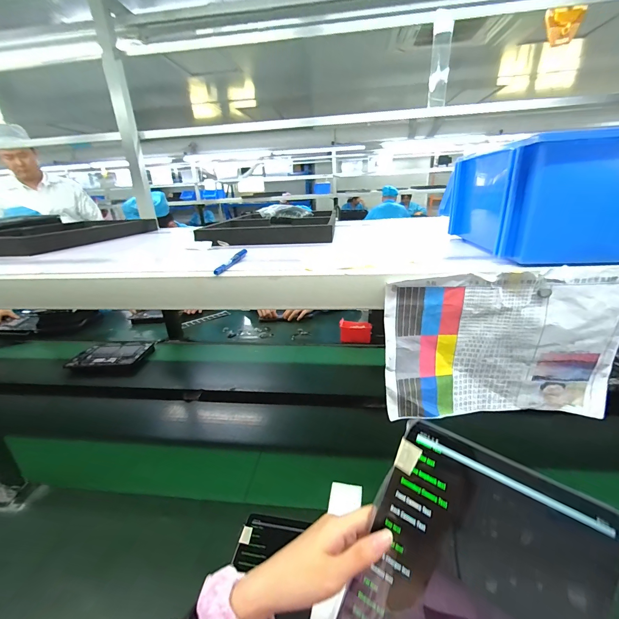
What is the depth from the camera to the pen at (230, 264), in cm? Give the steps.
Edges: (214, 274), (247, 250)
Real span across the line of sight ≈ 6.5 cm
Span in pixels = √((247 - 214)² + (274 - 250)²) = 41 px
Focal length ≈ 300 px
Distance from the camera = focal length · real span / span in pixels = 300 · 6.5 / 41 = 47.6 cm
